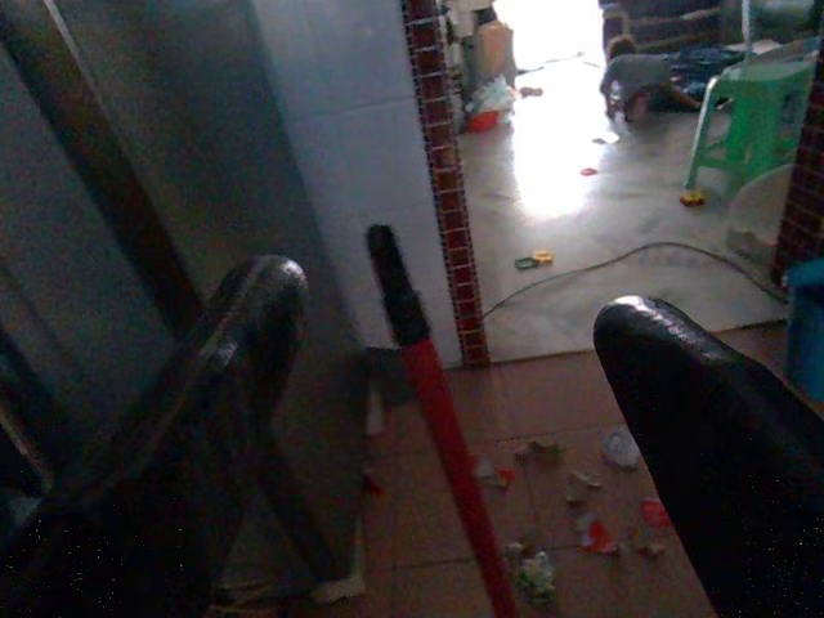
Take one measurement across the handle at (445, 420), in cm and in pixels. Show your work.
Real span ≈ 2.0 cm
Edges: (427, 427), (456, 416)
Span in pixels = √((456 - 427)² + (427 - 416)²) = 31 px
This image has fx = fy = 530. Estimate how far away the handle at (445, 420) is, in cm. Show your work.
Distance = focal length × real span / span in pixels = 530 × 2.0 / 31 = 34.2 cm
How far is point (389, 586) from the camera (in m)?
0.973
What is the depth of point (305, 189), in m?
1.122
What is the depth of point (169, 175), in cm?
58.3
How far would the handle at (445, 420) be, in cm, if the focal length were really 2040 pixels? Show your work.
Distance = focal length × real span / span in pixels = 2040 × 2.0 / 31 = 131.6 cm
